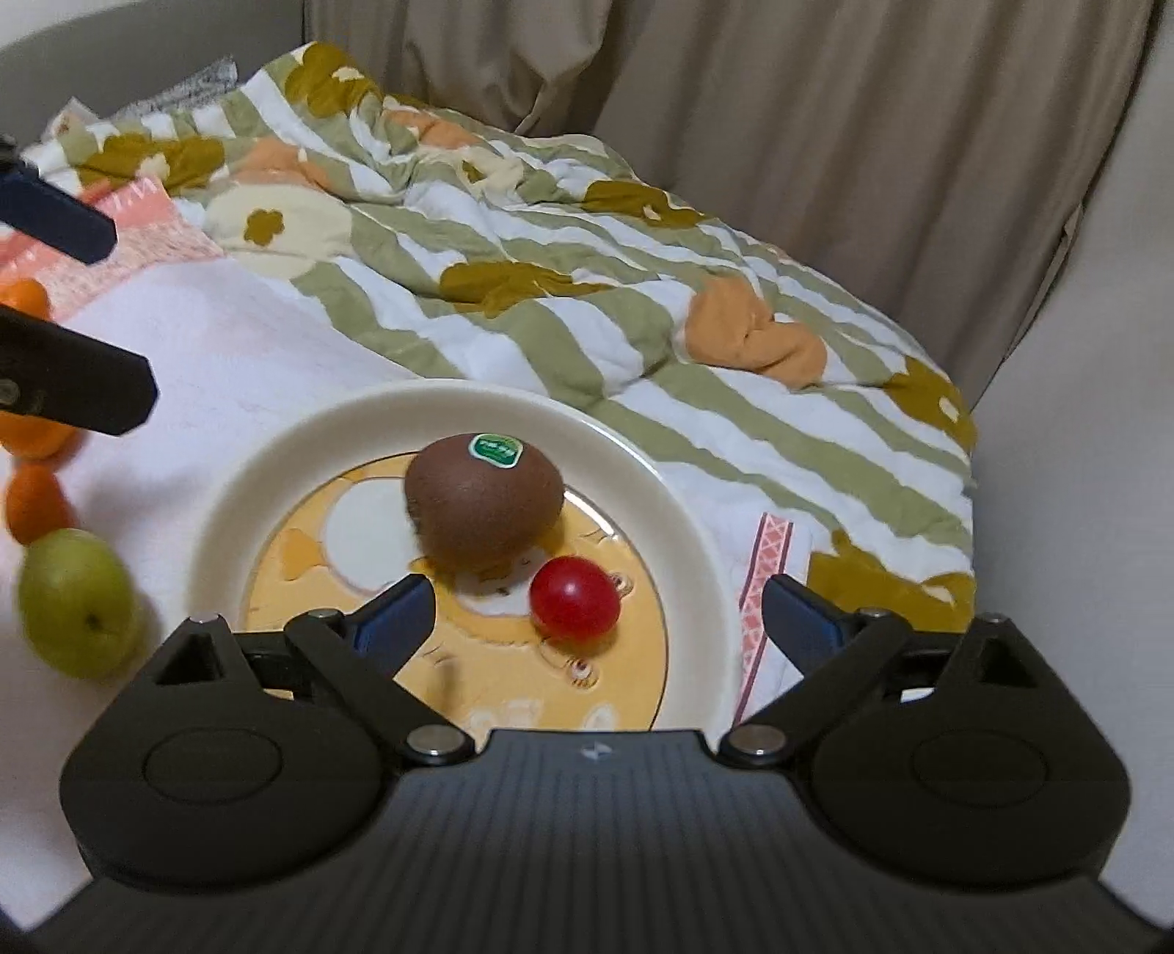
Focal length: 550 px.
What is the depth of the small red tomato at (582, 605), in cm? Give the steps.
Actual size ≈ 3.4 cm
Edges: (529, 586), (618, 619)
Size in the image = sqrt((618 - 529)^2 + (619 - 586)^2) = 95 px
Depth = focal length * actual size / size in the image = 550 * 3.4 / 95 = 19.7 cm
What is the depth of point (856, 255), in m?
1.105
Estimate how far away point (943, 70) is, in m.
0.729
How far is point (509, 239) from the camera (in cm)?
78.2
